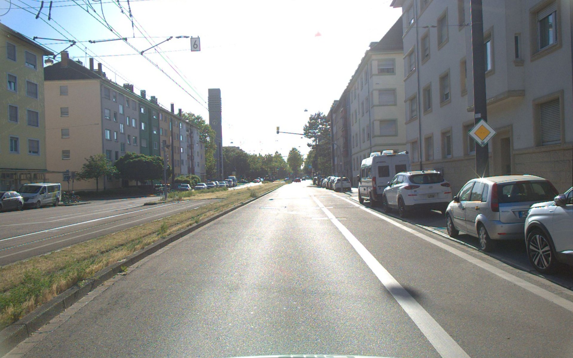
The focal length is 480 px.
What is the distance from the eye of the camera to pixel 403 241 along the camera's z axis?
38.7ft

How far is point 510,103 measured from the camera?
1899 centimetres

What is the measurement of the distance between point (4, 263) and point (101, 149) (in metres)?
60.7

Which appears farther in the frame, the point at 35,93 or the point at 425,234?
the point at 35,93

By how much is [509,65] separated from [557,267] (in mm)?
12175

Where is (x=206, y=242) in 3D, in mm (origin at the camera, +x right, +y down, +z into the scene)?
(-2042, 1520, 11662)

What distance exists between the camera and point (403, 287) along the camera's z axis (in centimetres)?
681

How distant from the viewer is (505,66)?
1798 cm

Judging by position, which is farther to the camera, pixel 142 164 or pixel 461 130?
pixel 142 164

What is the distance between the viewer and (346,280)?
7210mm

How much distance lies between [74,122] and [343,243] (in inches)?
2511

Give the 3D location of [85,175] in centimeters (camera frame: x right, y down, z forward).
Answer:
(-2633, -4, 6173)

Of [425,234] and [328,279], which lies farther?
[425,234]

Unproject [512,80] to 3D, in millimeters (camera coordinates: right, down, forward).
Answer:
(8166, -3371, 17750)

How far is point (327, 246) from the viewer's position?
10811mm

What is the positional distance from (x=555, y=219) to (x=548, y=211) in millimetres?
256

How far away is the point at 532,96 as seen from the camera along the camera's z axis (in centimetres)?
1723

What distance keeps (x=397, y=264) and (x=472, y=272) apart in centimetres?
129

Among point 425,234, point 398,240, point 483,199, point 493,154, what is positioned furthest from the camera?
point 493,154

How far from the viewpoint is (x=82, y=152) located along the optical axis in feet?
218

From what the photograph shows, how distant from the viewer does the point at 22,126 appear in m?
46.8

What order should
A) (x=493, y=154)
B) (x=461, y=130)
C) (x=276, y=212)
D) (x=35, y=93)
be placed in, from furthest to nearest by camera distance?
(x=35, y=93) > (x=461, y=130) > (x=276, y=212) > (x=493, y=154)

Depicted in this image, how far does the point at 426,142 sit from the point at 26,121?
38.5 m
